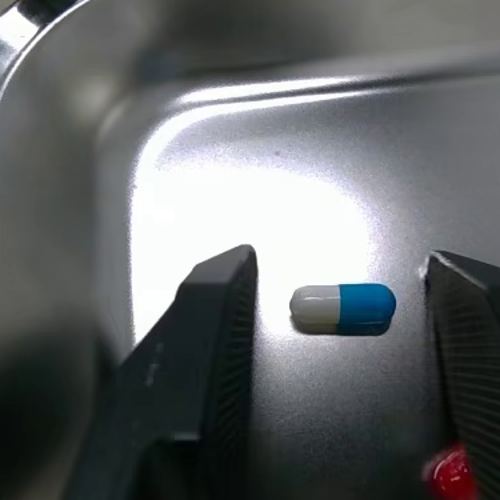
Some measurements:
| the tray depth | 123 mm |
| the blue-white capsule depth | 100 mm |
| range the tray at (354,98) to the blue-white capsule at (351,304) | 51 mm |
